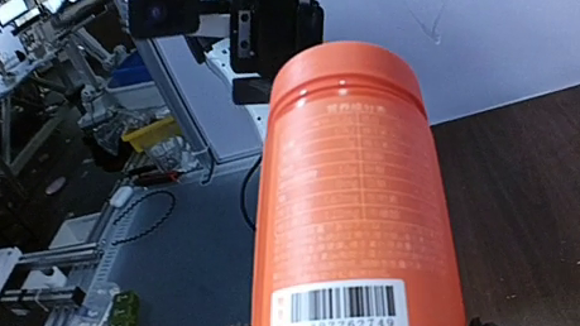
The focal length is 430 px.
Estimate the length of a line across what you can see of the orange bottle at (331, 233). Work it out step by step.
Physical size ~ 4.5 cm
Edge pixels: (258, 233), (450, 233)
Size in the image = 450 - 258 = 192 px
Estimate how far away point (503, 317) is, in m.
0.430
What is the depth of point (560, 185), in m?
0.563
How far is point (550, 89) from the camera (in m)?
0.772
